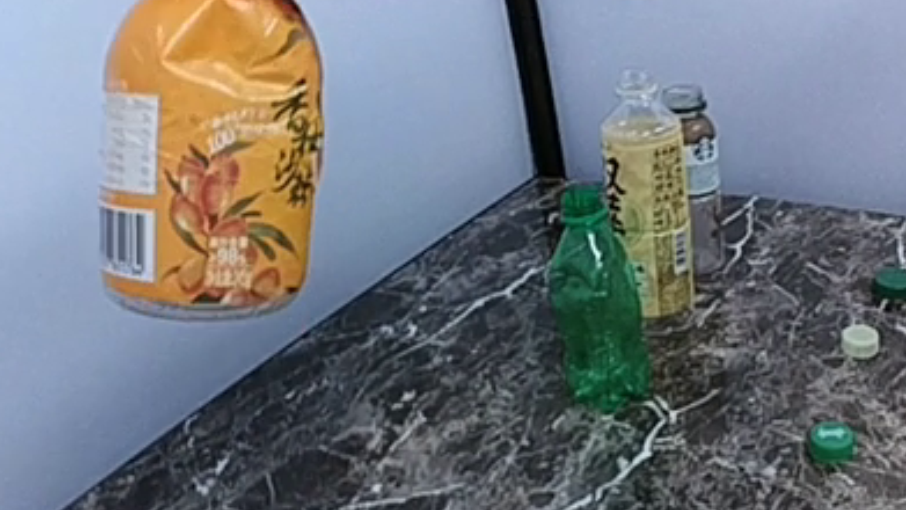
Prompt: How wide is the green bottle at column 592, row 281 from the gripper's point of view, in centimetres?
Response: 5.6

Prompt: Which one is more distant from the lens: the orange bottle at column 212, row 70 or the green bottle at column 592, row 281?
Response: green bottle

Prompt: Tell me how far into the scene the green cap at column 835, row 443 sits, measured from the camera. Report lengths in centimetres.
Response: 46.4

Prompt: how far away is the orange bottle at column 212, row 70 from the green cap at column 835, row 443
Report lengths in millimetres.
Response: 427

